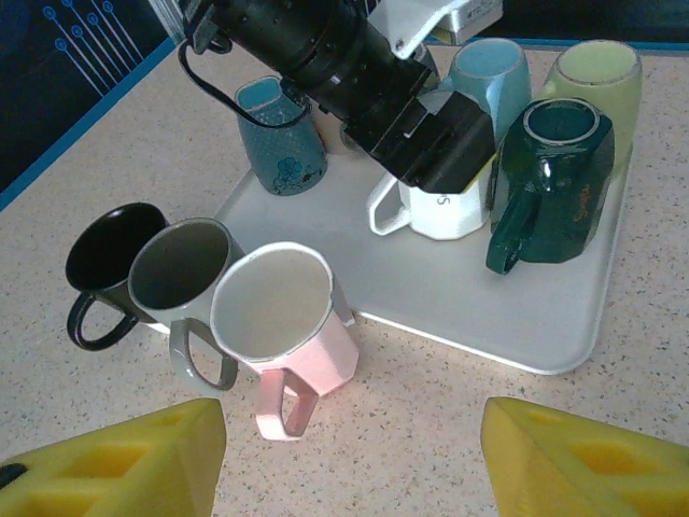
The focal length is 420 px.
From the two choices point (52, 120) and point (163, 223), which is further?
point (52, 120)

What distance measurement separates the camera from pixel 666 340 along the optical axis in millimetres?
296

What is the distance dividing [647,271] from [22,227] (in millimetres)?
715

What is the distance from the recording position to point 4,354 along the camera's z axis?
0.441 metres

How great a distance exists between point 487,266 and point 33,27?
0.736 m

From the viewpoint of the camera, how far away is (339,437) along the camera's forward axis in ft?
1.028

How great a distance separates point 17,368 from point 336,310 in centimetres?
37.9

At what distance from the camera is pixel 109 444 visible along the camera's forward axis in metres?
0.070

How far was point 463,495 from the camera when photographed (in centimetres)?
27.4

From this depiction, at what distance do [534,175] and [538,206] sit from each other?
0.082ft

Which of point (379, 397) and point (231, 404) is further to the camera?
point (231, 404)

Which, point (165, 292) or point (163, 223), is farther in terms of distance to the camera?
point (163, 223)

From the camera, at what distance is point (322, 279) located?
27.2 centimetres

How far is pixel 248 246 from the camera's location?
44.0 cm

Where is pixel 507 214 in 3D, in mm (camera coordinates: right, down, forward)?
(115, -34, 300)

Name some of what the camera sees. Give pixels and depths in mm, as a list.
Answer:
- tray (474, 311): 340 mm

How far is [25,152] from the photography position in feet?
2.147

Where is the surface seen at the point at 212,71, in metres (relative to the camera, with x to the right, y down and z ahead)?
(-0.217, -0.310, 0.679)
